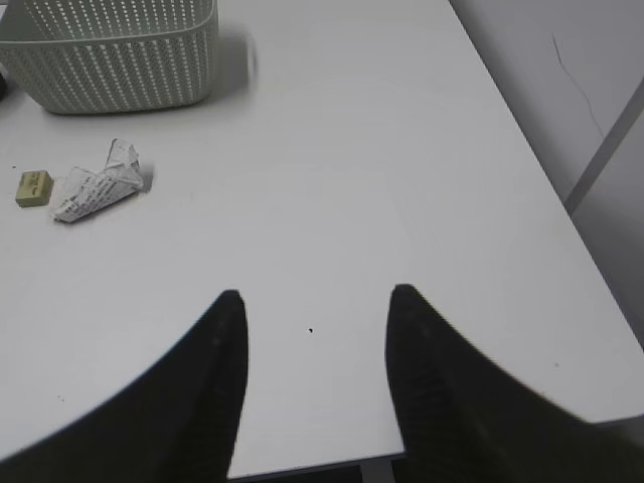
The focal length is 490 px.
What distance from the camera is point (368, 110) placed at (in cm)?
49.9

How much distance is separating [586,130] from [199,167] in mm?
342

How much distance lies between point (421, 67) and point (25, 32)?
404mm

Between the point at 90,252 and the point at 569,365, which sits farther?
the point at 90,252

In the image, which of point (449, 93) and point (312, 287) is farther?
point (449, 93)

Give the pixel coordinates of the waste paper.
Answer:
(97, 186)

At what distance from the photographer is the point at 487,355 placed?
0.34 metres

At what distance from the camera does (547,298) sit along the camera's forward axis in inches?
14.59

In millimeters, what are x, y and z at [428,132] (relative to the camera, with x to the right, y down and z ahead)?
(101, -88, 479)

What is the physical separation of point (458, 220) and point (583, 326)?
12.0 centimetres

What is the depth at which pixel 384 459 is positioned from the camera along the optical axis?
0.31 meters

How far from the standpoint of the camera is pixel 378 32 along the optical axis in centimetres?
58.3

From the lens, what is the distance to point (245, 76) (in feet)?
1.75

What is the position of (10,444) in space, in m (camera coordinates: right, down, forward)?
(-0.196, 0.138, 0.310)

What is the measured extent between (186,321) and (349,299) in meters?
0.12

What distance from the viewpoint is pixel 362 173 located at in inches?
17.58

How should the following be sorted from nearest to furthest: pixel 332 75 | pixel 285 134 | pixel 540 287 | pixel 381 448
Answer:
pixel 381 448, pixel 540 287, pixel 285 134, pixel 332 75

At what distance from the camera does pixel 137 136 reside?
47.7cm
